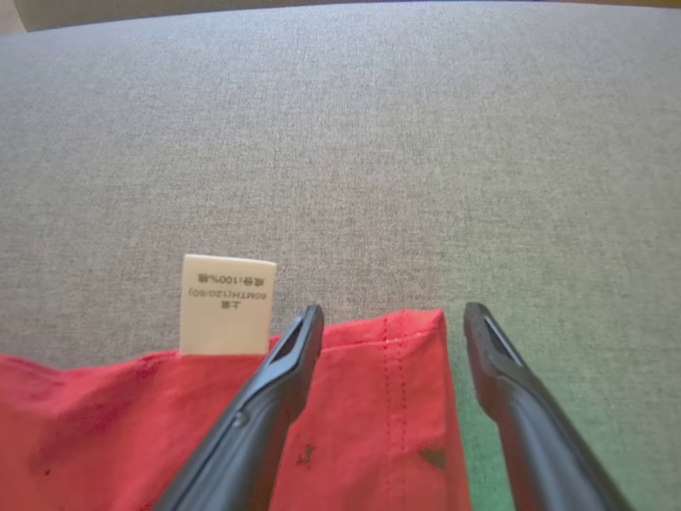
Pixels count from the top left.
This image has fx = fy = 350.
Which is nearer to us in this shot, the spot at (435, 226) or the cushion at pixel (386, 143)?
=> The spot at (435, 226).
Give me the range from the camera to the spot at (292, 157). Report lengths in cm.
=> 16.5 cm.
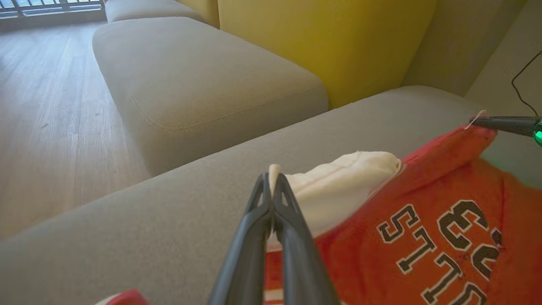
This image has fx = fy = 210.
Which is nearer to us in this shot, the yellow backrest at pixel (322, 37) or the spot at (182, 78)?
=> The spot at (182, 78).
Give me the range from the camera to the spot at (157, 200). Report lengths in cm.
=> 24.7 cm.
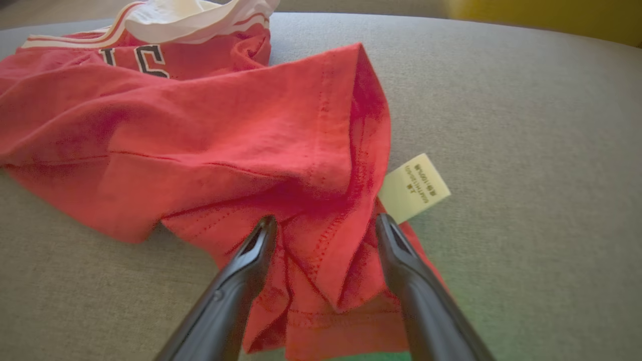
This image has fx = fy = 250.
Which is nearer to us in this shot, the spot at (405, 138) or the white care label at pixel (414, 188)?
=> The white care label at pixel (414, 188).
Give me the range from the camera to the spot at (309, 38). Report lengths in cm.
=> 24.5 cm.
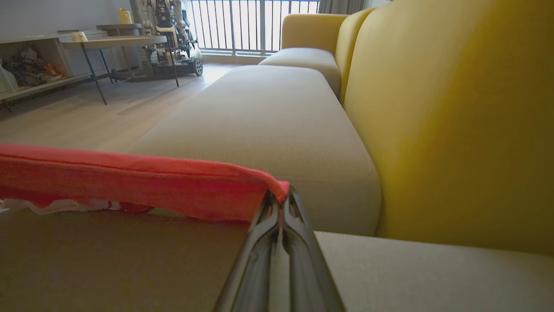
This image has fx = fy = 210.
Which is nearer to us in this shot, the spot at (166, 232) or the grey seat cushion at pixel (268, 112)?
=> The spot at (166, 232).
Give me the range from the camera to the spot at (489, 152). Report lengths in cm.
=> 29.3 cm.
